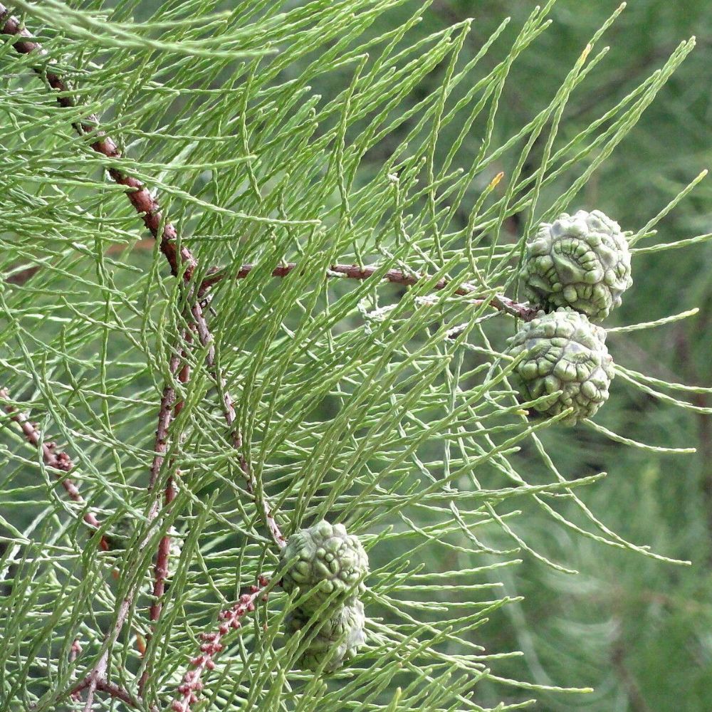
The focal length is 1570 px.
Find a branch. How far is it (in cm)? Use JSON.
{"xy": [389, 276], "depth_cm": 32.9}
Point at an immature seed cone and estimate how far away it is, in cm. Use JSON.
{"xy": [563, 362], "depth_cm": 29.6}
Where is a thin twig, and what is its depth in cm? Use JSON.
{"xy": [169, 493], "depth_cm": 32.8}
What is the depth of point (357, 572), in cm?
29.1
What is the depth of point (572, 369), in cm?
29.7
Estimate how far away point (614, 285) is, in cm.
31.3
